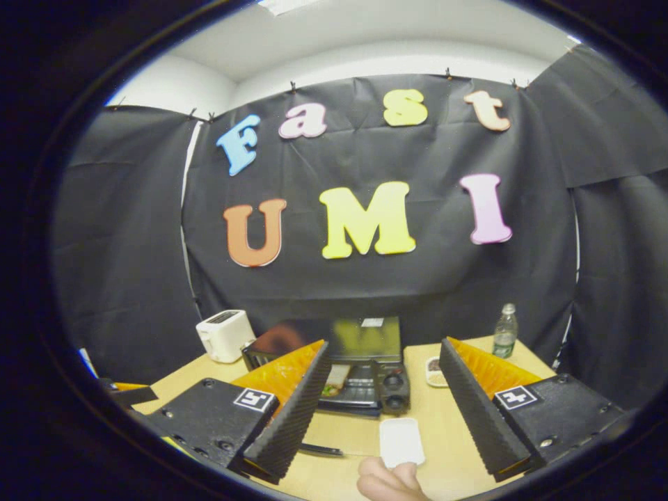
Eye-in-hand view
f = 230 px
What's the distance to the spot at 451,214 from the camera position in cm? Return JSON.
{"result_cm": 73.0}
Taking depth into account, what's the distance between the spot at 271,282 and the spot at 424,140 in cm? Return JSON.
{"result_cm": 90.5}
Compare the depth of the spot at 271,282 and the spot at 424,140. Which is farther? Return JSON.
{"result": "spot at 271,282"}
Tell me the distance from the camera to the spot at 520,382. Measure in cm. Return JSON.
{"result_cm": 5.7}
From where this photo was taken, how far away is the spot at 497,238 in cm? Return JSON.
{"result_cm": 68.5}
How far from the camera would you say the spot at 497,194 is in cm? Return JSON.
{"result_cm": 67.3}
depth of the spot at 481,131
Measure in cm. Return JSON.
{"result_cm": 66.9}
